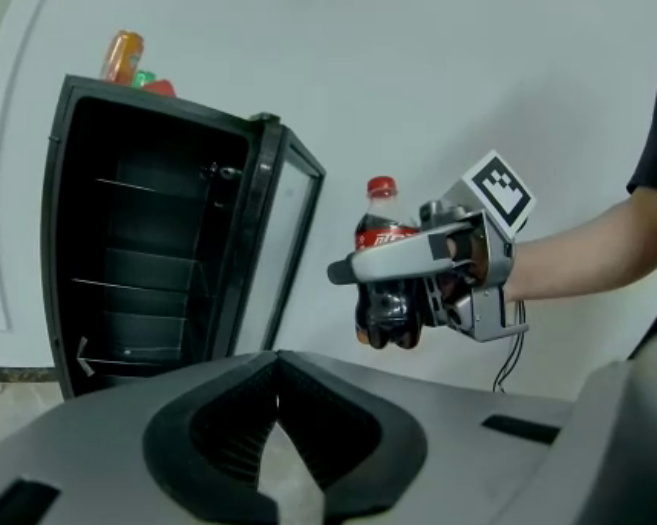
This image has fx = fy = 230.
Weighing the point at <417, 260> against the point at <382, 221> for camera distance, the nearer is the point at <417, 260>.
Weighing the shelves at <149, 241> against the point at <140, 164> for camera distance, the nearer is the point at <140, 164>.
Weighing the point at <353, 294> against the point at <379, 236> for camera distance, the nearer is the point at <379, 236>.
